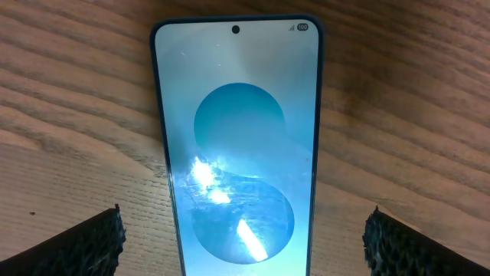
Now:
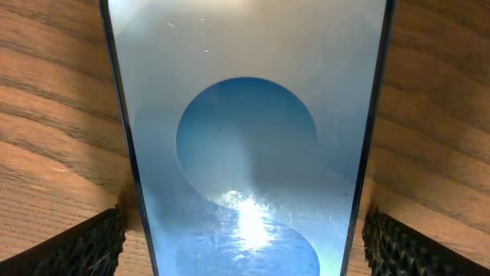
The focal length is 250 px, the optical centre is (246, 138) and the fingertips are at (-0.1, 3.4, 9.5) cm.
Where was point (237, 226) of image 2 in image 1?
[234, 186]
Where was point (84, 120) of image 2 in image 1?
[131, 115]
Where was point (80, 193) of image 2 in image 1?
[123, 167]
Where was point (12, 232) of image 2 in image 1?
[72, 199]
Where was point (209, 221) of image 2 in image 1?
[215, 183]
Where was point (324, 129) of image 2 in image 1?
[288, 115]
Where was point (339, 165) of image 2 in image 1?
[300, 139]
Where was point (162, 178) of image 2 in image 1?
[183, 152]
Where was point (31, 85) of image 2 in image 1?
[98, 92]
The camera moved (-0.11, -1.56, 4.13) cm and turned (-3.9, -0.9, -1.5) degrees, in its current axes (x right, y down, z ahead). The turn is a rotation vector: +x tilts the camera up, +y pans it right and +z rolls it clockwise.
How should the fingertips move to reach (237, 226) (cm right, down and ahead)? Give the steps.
In image 1: (234, 186)
Lens distortion: small
With the camera's turn undone = (234, 186) rotated by (3.9, 0.9, 1.5) degrees = (237, 168)
Shift in y = 168 - 226 = -58 px
Pixels from centre = 168 - 138 = 30 px
Depth = (focal length × move down - pixels from centre × move ahead) / shift = (250 × (-1.56) - 30 × 4.13) / (-58) = (-390 - 123.9) / (-58) = -513.9 / (-58) = 8.9 cm
Right of the camera = (x - centre x) × depth / focal length = (237 - 246) × 8.9 / 250 = -0.3 cm
Down from the camera = (y - centre y) × depth / focal length = (226 - 138) × 8.9 / 250 = 3.1 cm
Offset = (right, down, depth) - fingertips = (-0.3, 3.1, 8.9) - (-0.1, 3.4, 9.5) = (-0.2, -0.3, -0.6) cm
Between the fingers? yes
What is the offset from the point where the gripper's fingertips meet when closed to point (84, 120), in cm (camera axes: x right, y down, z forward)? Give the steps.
In image 1: (131, 115)
Lens distortion: small
With the camera's turn undone = (131, 115) rotated by (3.9, 0.9, 1.5) degrees = (136, 95)
Shift in x = 136 - 84 = 52 px
Pixels from centre = 136 - 246 = -110 px
Depth = (focal length × move right - pixels from centre × move ahead) / shift = (250 × (-0.11) - (-110) × 4.13) / 52 = (-27.5 - (-454.3)) / 52 = 426.8 / 52 = 8.2 cm
Right of the camera = (x - centre x) × depth / focal length = (84 - 246) × 8.2 / 250 = -5.3 cm
Down from the camera = (y - centre y) × depth / focal length = (120 - 138) × 8.2 / 250 = -0.6 cm
Offset = (right, down, depth) - fingertips = (-5.3, -0.6, 8.2) - (-0.1, 3.4, 9.5) = (-5.2, -4.0, -1.3) cm
Between the fingers? no
